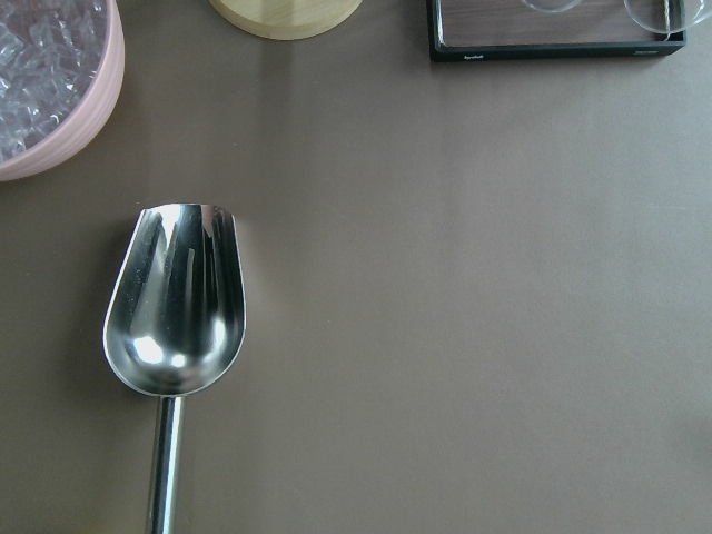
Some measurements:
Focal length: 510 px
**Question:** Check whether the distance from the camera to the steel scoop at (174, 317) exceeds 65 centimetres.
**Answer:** No

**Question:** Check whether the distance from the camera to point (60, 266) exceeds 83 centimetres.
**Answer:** No

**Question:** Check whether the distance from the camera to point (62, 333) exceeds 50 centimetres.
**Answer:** No

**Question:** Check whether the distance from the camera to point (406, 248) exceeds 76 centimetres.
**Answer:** No

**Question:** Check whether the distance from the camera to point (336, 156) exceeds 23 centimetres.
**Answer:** Yes

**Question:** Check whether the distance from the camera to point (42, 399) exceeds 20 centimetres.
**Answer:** Yes

